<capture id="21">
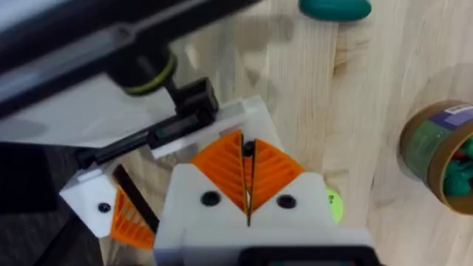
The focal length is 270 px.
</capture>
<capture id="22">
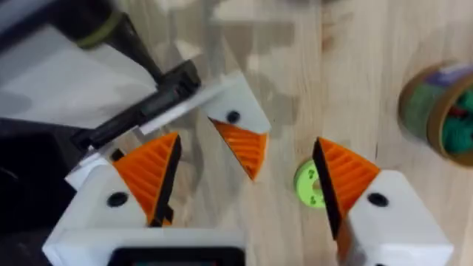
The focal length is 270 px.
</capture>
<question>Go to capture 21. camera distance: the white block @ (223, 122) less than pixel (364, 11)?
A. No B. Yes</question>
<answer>B</answer>
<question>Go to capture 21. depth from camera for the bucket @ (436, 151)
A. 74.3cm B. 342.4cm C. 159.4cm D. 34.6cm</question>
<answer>D</answer>
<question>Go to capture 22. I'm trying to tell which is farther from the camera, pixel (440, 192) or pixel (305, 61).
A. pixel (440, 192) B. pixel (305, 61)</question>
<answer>A</answer>
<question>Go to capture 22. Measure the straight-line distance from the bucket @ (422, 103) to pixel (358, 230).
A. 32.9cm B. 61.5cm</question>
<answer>A</answer>
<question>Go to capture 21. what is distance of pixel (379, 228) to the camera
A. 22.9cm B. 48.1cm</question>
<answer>B</answer>
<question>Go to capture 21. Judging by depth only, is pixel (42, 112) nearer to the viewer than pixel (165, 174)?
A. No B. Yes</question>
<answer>B</answer>
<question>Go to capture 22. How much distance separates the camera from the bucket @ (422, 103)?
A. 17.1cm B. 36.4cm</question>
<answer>B</answer>
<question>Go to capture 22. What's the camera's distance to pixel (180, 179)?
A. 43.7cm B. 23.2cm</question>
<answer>A</answer>
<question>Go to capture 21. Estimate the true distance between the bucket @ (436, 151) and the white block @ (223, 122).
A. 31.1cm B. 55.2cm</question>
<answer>A</answer>
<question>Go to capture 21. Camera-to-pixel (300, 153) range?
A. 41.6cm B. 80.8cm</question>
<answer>A</answer>
